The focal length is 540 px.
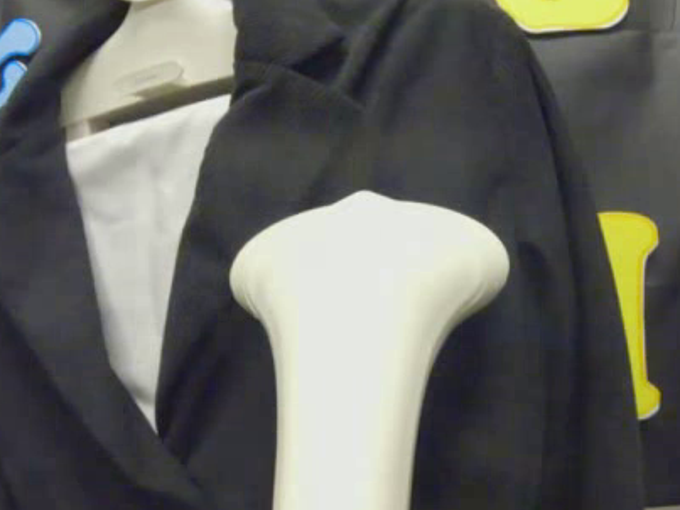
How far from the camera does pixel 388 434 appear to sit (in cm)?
12.1

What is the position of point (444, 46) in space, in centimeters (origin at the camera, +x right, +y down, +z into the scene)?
(5.3, -12.6, 25.9)

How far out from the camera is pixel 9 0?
78.5cm

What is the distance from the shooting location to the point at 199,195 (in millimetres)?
255

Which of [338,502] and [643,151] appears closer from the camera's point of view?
[338,502]

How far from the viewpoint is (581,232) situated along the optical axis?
243 millimetres

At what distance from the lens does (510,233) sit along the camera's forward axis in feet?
0.784

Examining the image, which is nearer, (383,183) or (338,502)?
(338,502)

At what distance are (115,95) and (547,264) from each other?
0.895 feet

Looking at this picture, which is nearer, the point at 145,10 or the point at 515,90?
the point at 515,90

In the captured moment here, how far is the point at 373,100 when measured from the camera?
0.254 m

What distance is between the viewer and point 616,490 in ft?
0.744

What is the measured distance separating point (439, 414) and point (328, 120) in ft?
0.541

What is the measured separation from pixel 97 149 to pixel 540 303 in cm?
26.2

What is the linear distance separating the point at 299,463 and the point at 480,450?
14.6 cm

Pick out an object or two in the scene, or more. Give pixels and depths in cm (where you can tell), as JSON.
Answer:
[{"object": "garment steamer", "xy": [351, 472], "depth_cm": 11.3}, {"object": "smooth pale plastic hanger", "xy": [157, 41]}, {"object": "jacket", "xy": [473, 124], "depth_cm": 25.0}]

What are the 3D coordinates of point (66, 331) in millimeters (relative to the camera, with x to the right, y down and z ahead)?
(-152, 43, 272)

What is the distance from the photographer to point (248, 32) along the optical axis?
0.267m
